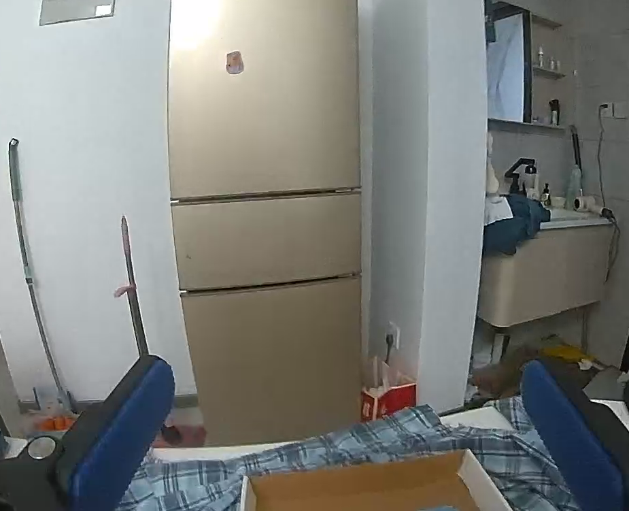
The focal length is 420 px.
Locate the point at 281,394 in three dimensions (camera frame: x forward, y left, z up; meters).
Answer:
(1.258, 0.109, -0.433)

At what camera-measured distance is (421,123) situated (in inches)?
51.26

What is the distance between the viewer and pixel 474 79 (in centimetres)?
125.3

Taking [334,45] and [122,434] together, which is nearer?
[122,434]

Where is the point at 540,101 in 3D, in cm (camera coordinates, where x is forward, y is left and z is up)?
(182.0, -115.7, 79.2)

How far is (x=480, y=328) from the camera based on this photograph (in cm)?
196.0

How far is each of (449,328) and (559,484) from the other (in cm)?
116.3

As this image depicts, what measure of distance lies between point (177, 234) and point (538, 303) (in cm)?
138.7

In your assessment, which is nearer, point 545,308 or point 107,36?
point 107,36

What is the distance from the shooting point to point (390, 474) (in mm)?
399

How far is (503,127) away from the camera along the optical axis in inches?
70.68

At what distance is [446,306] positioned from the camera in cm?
143.7

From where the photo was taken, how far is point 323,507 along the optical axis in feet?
1.250

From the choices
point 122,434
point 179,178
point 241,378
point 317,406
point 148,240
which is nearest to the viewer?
point 122,434

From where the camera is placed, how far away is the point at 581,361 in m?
1.876

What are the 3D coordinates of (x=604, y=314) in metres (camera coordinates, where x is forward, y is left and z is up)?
(1.846, -1.553, -0.337)

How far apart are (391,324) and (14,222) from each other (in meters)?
1.602

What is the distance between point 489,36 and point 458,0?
0.246 metres

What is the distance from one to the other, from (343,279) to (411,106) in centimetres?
64.8

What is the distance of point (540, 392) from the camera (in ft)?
0.302

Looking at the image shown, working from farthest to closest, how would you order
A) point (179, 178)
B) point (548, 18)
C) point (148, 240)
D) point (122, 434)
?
point (548, 18) → point (148, 240) → point (179, 178) → point (122, 434)

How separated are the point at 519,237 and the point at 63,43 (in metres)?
1.884

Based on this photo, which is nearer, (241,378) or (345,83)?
(345,83)
